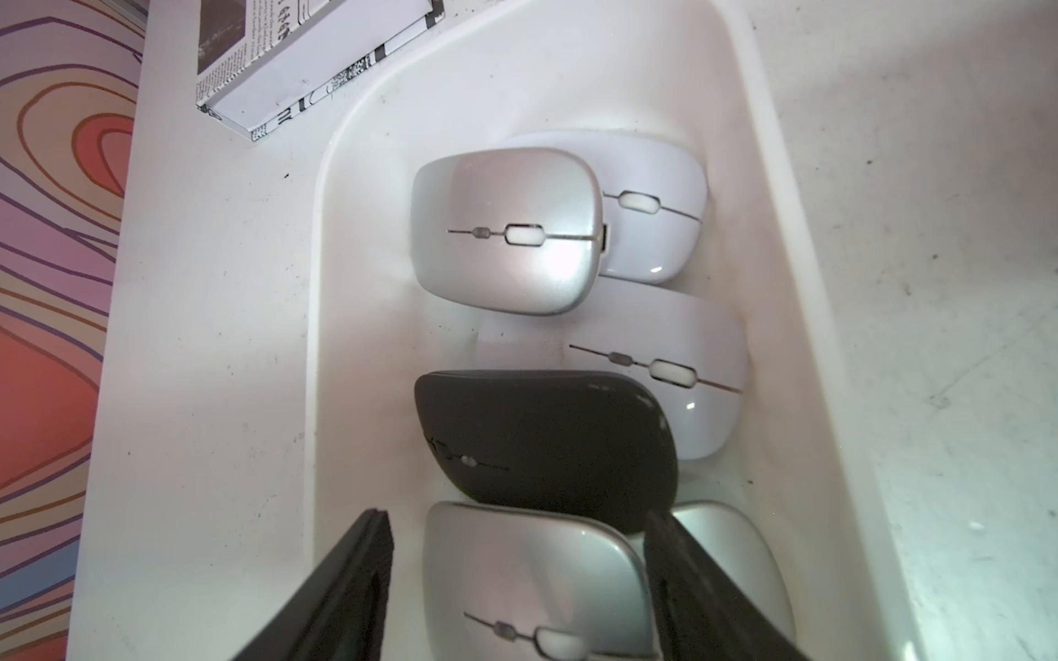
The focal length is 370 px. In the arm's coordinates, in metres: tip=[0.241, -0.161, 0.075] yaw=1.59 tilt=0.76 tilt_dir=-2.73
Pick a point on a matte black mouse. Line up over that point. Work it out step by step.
Matte black mouse: at (543, 442)
Going straight down, the gripper lands at: (554, 514)
Offset right in the image ≈ -0.005 m
Offset up in the image ≈ 0.020 m
Image right, in the arm's axes = (cos(yaw), sin(yaw)) = (cos(1.59), sin(1.59)) = (-0.019, 1.000)
Image up, in the arm's axes = (-sin(yaw), cos(yaw)) = (-1.000, -0.019)
Move = offset right · image right + offset up · image up = -0.005 · (-0.019, 1.000) + 0.020 · (-1.000, -0.019) = (-0.020, -0.005) m
Target = tip + move = (0.241, -0.161) + (-0.020, -0.005) = (0.221, -0.166) m
Length of the move = √((-0.020)² + (-0.005)²) = 0.021 m
Already lined up (within 0.02 m)? 0.021 ≥ 0.02, so no
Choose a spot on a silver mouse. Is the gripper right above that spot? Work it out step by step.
Silver mouse: at (532, 578)
Going straight down, the gripper lands at: (554, 514)
Offset right in the image ≈ -0.007 m
Offset up in the image ≈ -0.018 m
Image right, in the arm's axes = (cos(yaw), sin(yaw)) = (cos(1.59), sin(1.59)) = (-0.019, 1.000)
Image up, in the arm's axes = (-sin(yaw), cos(yaw)) = (-1.000, -0.019)
Move = offset right · image right + offset up · image up = -0.007 · (-0.019, 1.000) + (-0.018) · (-1.000, -0.019) = (0.018, -0.007) m
Target = tip + move = (0.241, -0.161) + (0.018, -0.007) = (0.259, -0.168) m
Length of the move = √(0.018² + (-0.007)²) = 0.019 m
Lined up (within 0.02 m)? 0.019 < 0.02, so yes
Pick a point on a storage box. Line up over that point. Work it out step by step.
Storage box: at (319, 344)
Going straight down, the gripper lands at: (554, 514)
Offset right in the image ≈ -0.086 m
Offset up in the image ≈ 0.053 m
Image right, in the arm's axes = (cos(yaw), sin(yaw)) = (cos(1.59), sin(1.59)) = (-0.019, 1.000)
Image up, in the arm's axes = (-sin(yaw), cos(yaw)) = (-1.000, -0.019)
Move = offset right · image right + offset up · image up = -0.086 · (-0.019, 1.000) + 0.053 · (-1.000, -0.019) = (-0.051, -0.087) m
Target = tip + move = (0.241, -0.161) + (-0.051, -0.087) = (0.190, -0.248) m
Length of the move = √((-0.051)² + (-0.087)²) = 0.101 m
Already lined up (within 0.02 m)? 0.101 ≥ 0.02, so no
